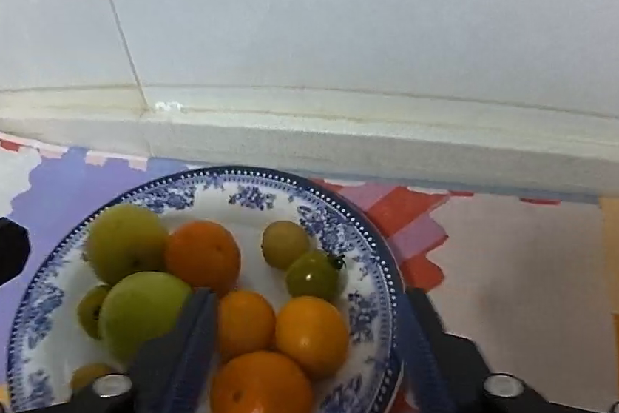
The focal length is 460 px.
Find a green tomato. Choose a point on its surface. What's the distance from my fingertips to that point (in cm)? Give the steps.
Where the fingertips would meet: pixel (310, 301), depth ≈ 12.9 cm
Green tomato: pixel (314, 272), depth ≈ 21.3 cm
Forward = object depth − fingertip depth = 21.3 − 12.9 = 8.4 cm
Right of the fingertips ≈ 0.3 cm
Down from the fingertips ≈ 1.0 cm
Straight-line distance = √(forward² + right² + down²) = √(8.4² + 0.3² + 1.0²) = 8.5 cm
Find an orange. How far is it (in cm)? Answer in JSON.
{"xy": [261, 399], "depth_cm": 15.9}
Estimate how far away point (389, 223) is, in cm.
25.6
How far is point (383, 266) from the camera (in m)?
0.22
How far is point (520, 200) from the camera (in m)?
0.25
